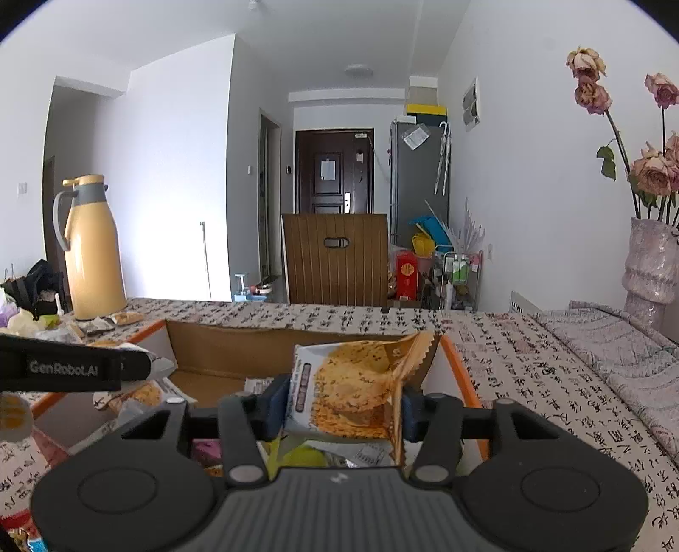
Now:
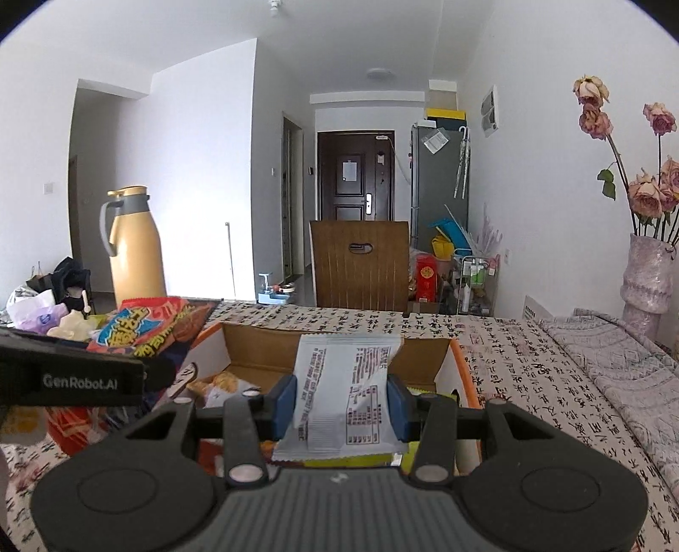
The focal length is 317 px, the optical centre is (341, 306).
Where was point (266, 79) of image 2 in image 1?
[243, 76]
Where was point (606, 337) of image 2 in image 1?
[611, 330]
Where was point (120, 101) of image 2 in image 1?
[97, 100]
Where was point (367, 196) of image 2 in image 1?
[346, 195]
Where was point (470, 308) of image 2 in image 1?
[453, 306]
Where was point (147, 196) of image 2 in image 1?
[105, 186]
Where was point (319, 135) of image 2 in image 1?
[297, 133]
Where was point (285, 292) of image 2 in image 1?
[262, 293]
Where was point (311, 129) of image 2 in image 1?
[289, 127]
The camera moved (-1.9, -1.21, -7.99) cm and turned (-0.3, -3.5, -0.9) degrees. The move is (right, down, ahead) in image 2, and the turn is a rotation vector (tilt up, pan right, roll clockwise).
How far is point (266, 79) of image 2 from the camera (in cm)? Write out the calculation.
Same point in image 1: (243, 76)
Lens distortion: too large to triangulate
Depth by eye: about 251.6 cm
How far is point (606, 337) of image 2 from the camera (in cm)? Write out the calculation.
Same point in image 1: (611, 330)
Lens distortion: too large to triangulate
Depth by eye: about 47.9 cm
